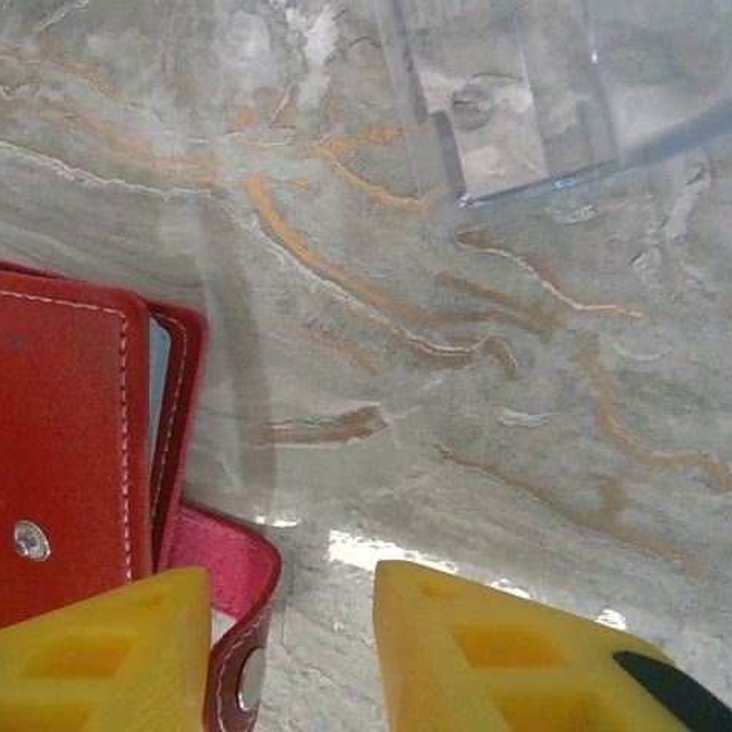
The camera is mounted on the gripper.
TCP lateral offset to the red wallet at (6,369) (centimetres)	5.0 left
Up/down to aim the jaws at the red wallet at (6,369) (camera frame)	up
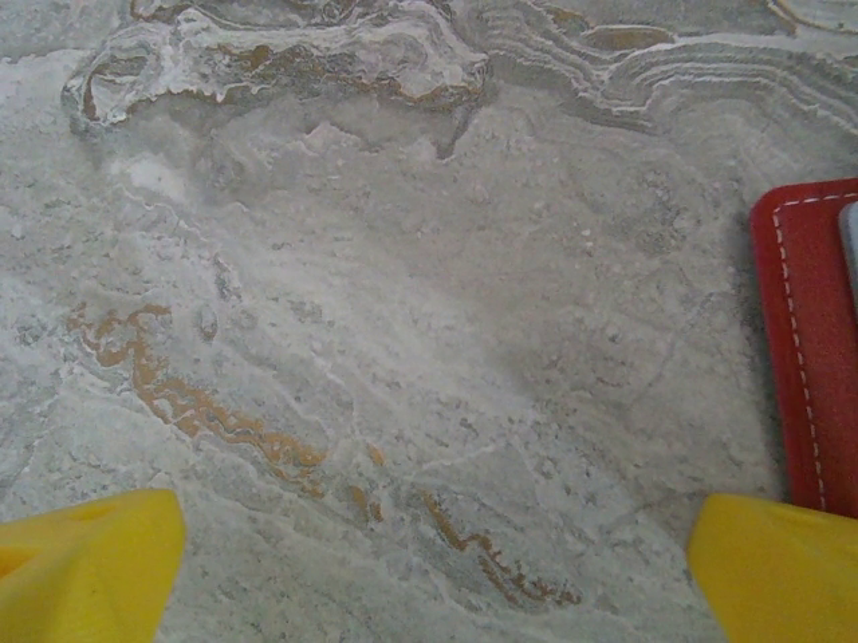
TCP lateral offset to the red card holder at (809,311) (centimetres)	6.2 right
Up/down to aim the jaws at the red card holder at (809,311) (camera frame)	up
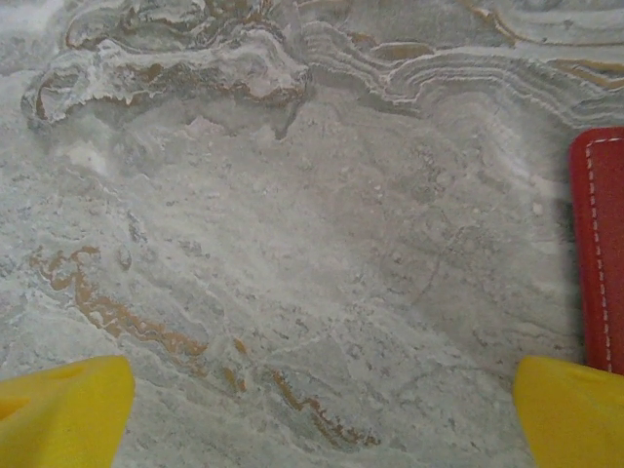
TCP lateral offset to the red card holder at (597,153) (centimetres)	6.7 right
Up/down to aim the jaws at the red card holder at (597,153) (camera frame)	up
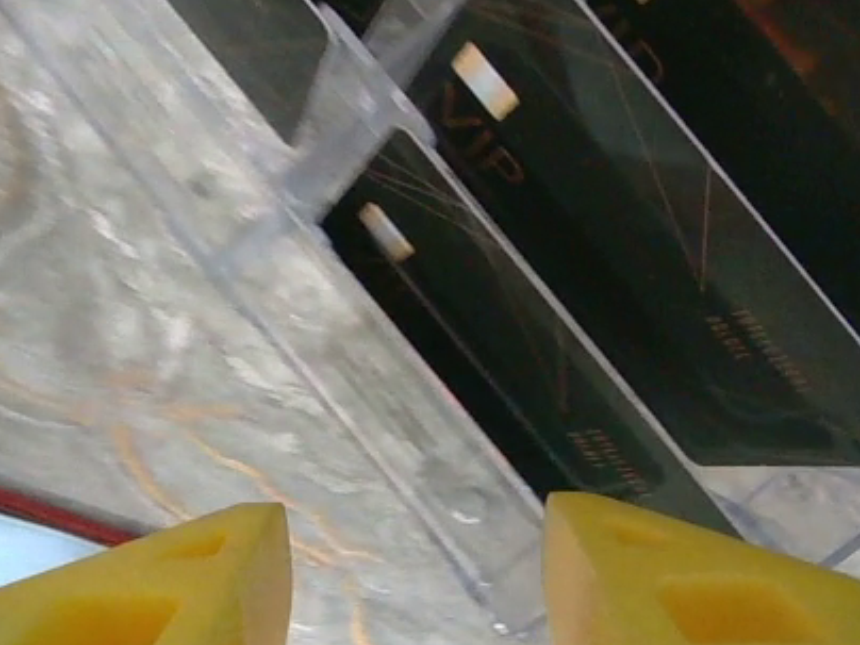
TCP lateral offset to the card holder at (554,130) (centimetres)	2.0 right
Up/down to aim the jaws at the card holder at (554,130) (camera frame)	up
